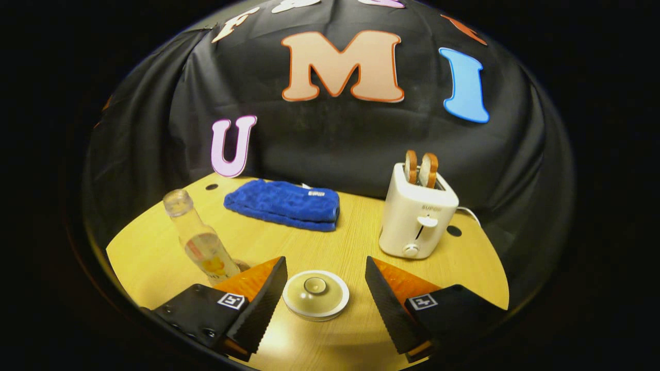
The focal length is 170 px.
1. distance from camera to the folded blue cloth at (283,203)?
43.1 centimetres from the camera.
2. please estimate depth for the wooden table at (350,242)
About 35.4 centimetres.
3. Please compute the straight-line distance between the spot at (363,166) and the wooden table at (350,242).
About 27.5 centimetres apart.
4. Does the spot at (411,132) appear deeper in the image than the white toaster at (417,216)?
Yes
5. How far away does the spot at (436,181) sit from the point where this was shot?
About 32.5 centimetres.
